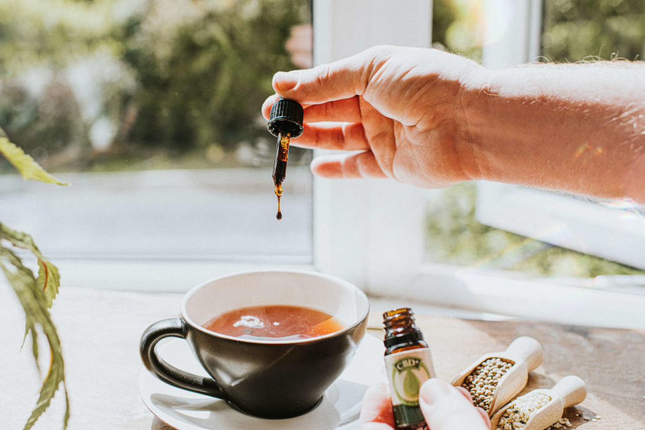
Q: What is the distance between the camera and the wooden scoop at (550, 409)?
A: I'd estimate 47 cm.
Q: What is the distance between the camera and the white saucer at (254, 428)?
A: I'd estimate 45 cm.
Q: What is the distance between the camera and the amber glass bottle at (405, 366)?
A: I'd estimate 40 cm.
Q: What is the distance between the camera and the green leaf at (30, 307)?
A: I'd estimate 33 cm.
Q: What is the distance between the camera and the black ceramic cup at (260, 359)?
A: I'd estimate 43 cm.
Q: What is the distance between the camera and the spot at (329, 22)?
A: I'd estimate 69 cm.
